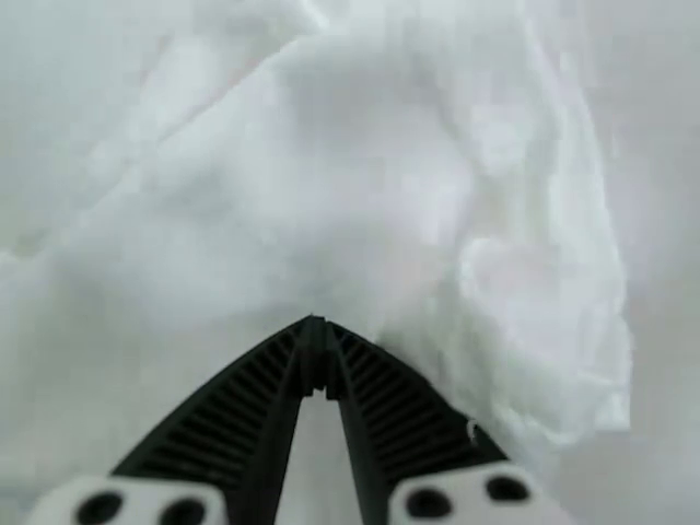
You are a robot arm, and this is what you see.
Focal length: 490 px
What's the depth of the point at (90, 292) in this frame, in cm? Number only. 14.4
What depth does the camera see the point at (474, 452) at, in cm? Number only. 9.0
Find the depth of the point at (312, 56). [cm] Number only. 11.9
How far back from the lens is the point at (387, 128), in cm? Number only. 13.0
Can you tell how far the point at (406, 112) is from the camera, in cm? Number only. 12.8
